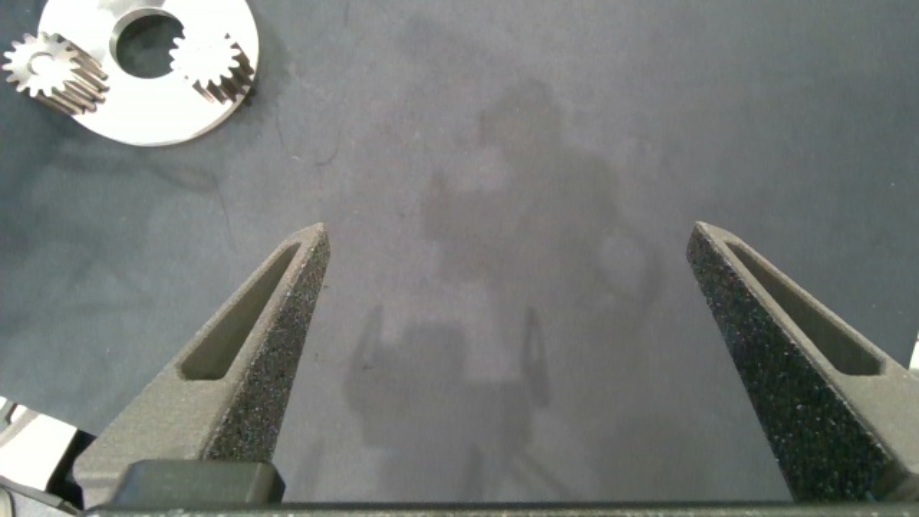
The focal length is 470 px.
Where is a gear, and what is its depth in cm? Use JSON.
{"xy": [52, 71], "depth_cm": 27.6}
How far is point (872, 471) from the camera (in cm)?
6.6
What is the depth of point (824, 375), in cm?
7.5
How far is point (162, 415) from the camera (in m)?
0.07
